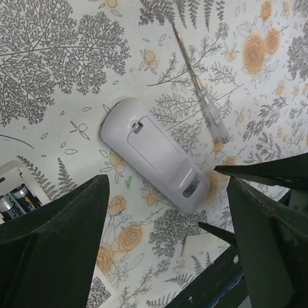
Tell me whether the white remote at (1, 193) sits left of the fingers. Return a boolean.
true

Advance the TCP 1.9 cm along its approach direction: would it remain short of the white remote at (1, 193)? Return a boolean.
false

